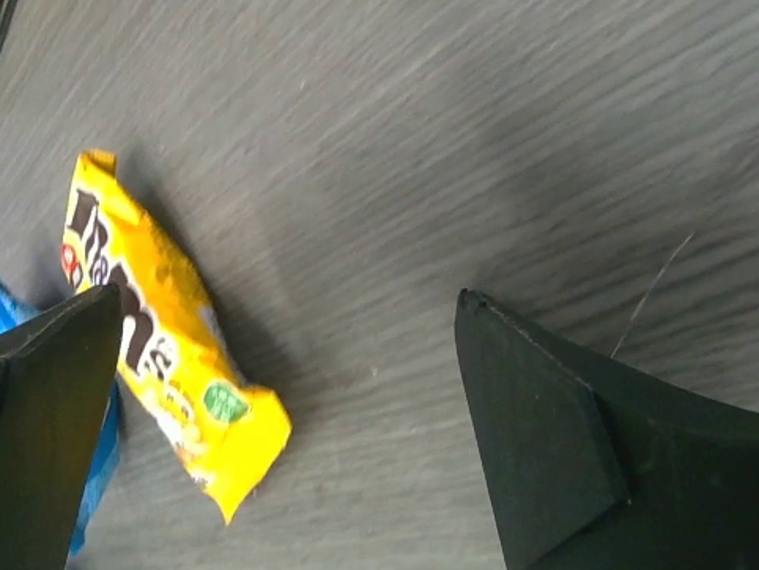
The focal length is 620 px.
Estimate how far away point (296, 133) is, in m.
0.18
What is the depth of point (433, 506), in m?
0.17
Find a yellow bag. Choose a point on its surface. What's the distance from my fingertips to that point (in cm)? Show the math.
Where the fingertips would meet: at (283, 308), depth ≈ 14.9 cm
Yellow bag: at (159, 329), depth ≈ 19.3 cm
Forward = object depth − fingertip depth = 19.3 − 14.9 = 4.4 cm
Right of the fingertips ≈ -4.0 cm
Down from the fingertips ≈ 1.2 cm
Straight-line distance = √(forward² + right² + down²) = √(4.4² + (-4.0)² + 1.2²) = 6.1 cm
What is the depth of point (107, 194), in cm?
21.6
